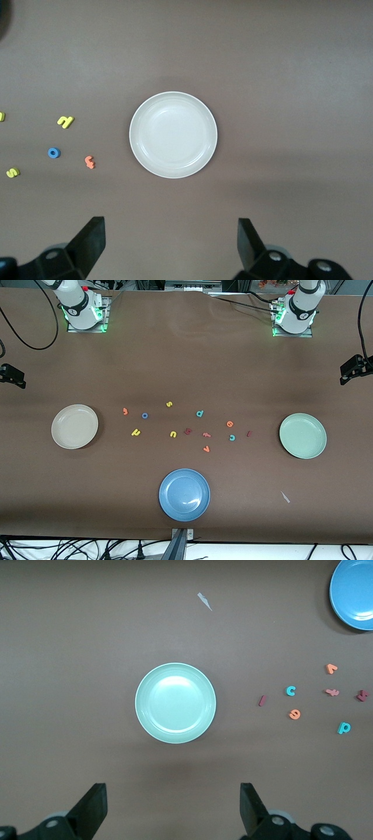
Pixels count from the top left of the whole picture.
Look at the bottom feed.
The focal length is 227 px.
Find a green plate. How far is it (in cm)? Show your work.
Pixel: (174, 703)
Edge pixels: (135, 709), (215, 696)
Apparent size = sqrt((215 - 135)**2 + (709 - 696)**2) = 81 px
True size ~ 19.7 cm
Distance = focal length * true size / apparent size = 227 * 19.7 / 81 = 55.2 cm
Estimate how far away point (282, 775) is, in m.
0.588
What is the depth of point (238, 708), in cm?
57.7
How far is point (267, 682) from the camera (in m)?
0.574
